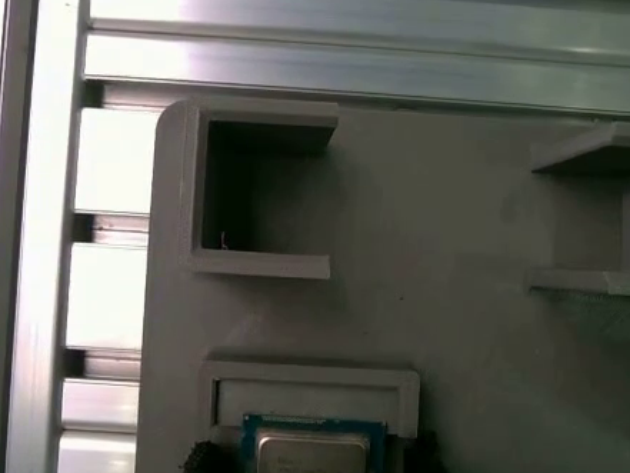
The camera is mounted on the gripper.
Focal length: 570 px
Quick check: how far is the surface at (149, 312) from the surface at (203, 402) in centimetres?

3.0 centimetres.

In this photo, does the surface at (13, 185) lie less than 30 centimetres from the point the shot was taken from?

Yes.

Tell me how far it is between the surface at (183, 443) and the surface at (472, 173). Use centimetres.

11.2 centimetres.

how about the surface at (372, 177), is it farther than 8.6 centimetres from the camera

Yes.

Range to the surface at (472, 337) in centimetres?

16.5 centimetres.

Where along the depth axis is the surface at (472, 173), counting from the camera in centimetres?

16.7 centimetres.

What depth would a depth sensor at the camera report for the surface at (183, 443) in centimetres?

15.3 centimetres.

